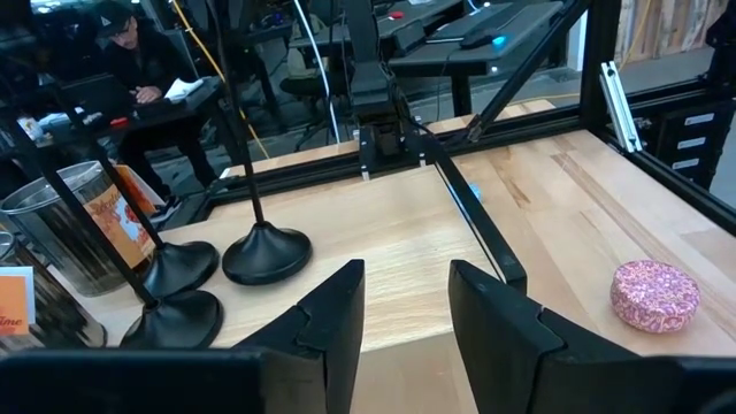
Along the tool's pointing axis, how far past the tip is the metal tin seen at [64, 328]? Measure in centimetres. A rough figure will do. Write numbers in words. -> ten centimetres
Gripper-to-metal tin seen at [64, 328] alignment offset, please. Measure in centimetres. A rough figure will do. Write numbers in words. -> left twenty centimetres and down nine centimetres
